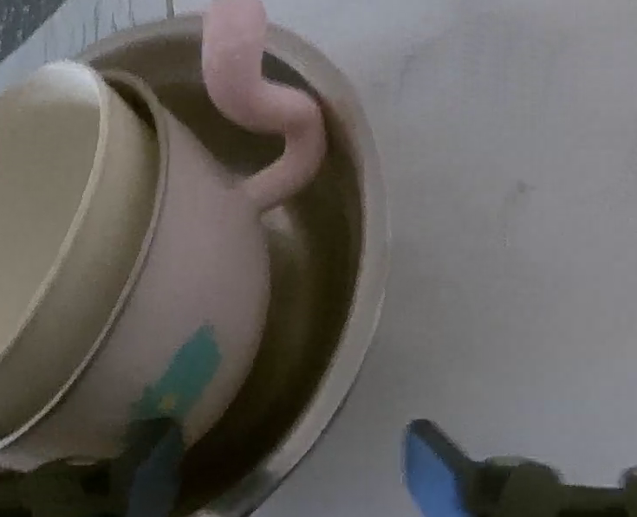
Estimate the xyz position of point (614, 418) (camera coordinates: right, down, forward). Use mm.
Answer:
(91, 48, 179)

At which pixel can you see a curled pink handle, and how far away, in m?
(257, 93), 0.166 m

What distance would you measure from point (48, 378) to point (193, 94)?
4.82 inches

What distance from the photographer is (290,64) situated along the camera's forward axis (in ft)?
0.600

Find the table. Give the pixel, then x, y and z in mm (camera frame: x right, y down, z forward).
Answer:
[569,41], at (98, -85, 229)

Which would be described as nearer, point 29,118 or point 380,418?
point 29,118

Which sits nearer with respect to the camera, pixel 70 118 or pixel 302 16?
pixel 70 118

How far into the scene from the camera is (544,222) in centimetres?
20.8

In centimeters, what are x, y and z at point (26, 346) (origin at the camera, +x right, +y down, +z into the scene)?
(-5.8, 1.7, 11.8)

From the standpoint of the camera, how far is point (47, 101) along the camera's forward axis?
0.160 metres

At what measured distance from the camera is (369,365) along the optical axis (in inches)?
8.32

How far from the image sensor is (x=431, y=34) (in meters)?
0.252

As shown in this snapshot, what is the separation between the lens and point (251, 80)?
164mm

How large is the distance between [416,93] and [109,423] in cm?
17.2

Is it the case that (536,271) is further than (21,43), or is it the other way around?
(21,43)

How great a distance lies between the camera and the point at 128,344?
0.125m

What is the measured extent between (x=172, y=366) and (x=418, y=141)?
13.9 centimetres

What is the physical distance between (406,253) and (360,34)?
10.3 centimetres

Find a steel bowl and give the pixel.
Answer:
(353, 248)

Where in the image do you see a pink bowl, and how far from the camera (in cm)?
(214, 292), 14.2 cm

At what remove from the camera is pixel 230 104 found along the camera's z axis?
6.52 inches
